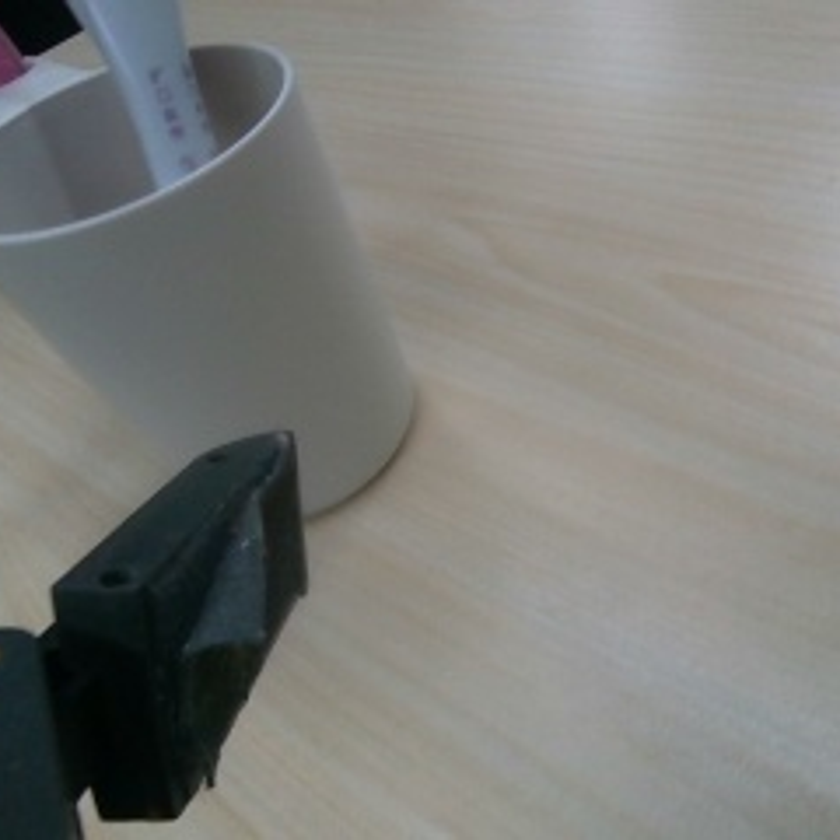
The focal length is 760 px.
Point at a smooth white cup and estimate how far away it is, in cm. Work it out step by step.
Pixel: (194, 288)
Edge pixels: (47, 336), (344, 221)
Size in the image = sqrt((344 - 47)**2 + (336 - 221)**2) = 318 px
True size ~ 6.4 cm
Distance = focal length * true size / size in the image = 760 * 6.4 / 318 = 15.3 cm
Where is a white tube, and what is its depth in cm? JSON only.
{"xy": [162, 120], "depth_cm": 15.2}
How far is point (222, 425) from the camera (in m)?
0.171
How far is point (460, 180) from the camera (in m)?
0.300
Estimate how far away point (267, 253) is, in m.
0.152
